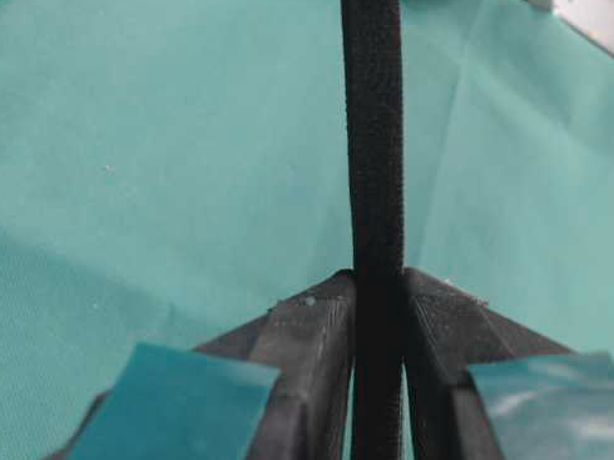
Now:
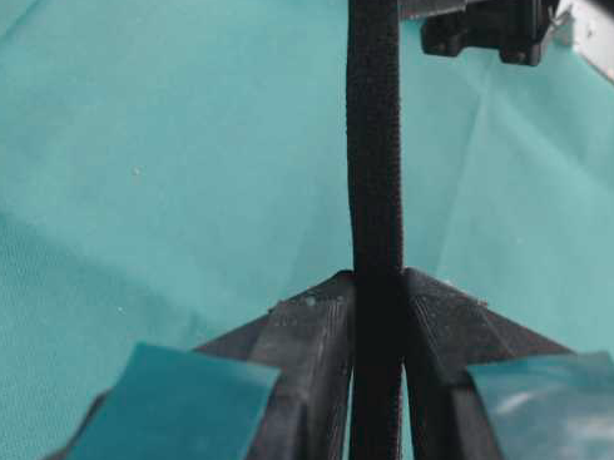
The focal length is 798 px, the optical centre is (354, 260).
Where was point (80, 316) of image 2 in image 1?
[55, 315]
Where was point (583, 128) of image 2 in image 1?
[568, 93]
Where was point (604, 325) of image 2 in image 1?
[598, 290]
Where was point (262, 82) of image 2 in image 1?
[233, 67]
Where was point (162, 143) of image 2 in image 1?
[131, 136]
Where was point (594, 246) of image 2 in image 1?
[584, 211]
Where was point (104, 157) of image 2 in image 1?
[73, 153]
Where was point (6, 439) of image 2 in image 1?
out of view
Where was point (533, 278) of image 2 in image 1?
[522, 248]
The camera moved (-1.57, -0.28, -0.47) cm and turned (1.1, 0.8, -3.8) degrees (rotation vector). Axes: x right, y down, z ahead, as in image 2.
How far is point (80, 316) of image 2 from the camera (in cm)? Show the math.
In image 1: (55, 315)
Lens distortion: small
Corrected for the turn = (55, 315) rotated by (-1.1, -0.8, 3.8) degrees = (38, 310)
Shift in x = 38 - 80 = -42 px
Pixels from centre = 38 - 354 = -316 px
Depth = (focal length * move right - pixels from centre * move ahead) / shift = (798 * (-1.57) - (-316) * (-0.47)) / (-42) = (-1252.86 - 148.52) / (-42) = -1401.38 / (-42) = 33.4 cm
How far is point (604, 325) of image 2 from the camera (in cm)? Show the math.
In image 1: (598, 290)
Lens distortion: small
Corrected for the turn = (598, 290) rotated by (-1.1, -0.8, 3.8) degrees = (583, 321)
Shift in x = 583 - 604 = -21 px
Pixels from centre = 583 - 354 = 229 px
Depth = (focal length * move right - pixels from centre * move ahead) / shift = (798 * (-1.57) - 229 * (-0.47)) / (-21) = (-1252.86 - (-107.63)) / (-21) = -1145.23 / (-21) = 54.5 cm
